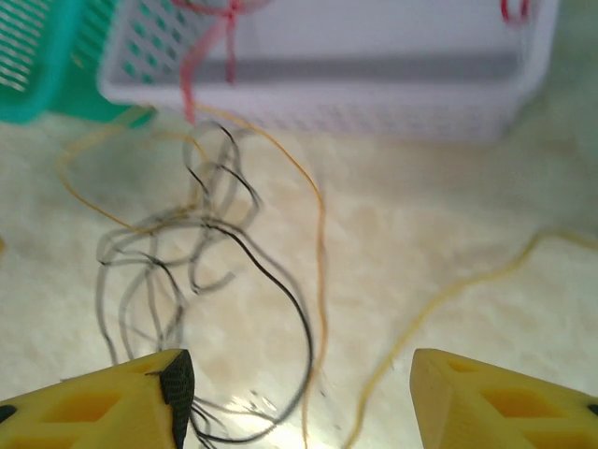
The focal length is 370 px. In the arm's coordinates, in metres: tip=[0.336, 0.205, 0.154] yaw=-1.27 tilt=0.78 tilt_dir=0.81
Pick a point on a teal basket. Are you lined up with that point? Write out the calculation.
Teal basket: at (59, 88)
Going straight down, the gripper lands at: (401, 332)
Gap right in the image ≈ -0.182 m
Gap up in the image ≈ 0.149 m
Image right, in the arm's axes = (cos(yaw), sin(yaw)) = (cos(-1.27), sin(-1.27)) = (0.296, -0.955)
Image up, in the arm's axes = (-sin(yaw), cos(yaw)) = (0.955, 0.296)
Move = gap right × image right + gap up × image up = -0.182 × (0.296, -0.955) + 0.149 × (0.955, 0.296) = (0.088, 0.218) m
New position = tip + move = (0.336, 0.205) + (0.088, 0.218) = (0.424, 0.423) m
Length of the move = √(0.088² + 0.218²) = 0.235 m
Lined up (within 0.02 m)? 0.235 ≥ 0.02, so no
